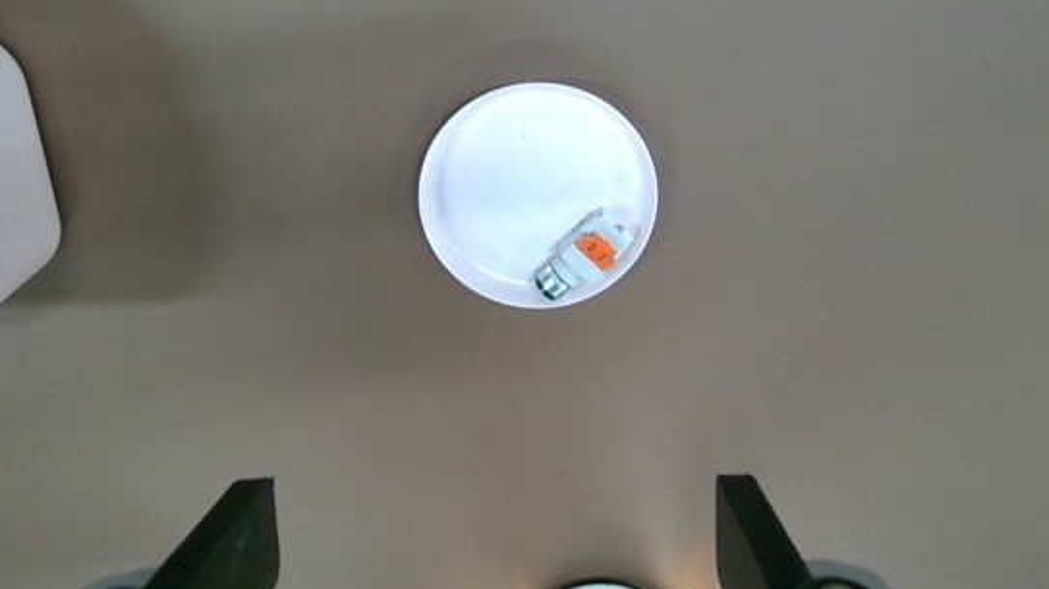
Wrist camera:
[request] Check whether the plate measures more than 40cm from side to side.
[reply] no
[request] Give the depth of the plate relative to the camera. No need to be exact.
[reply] 58cm
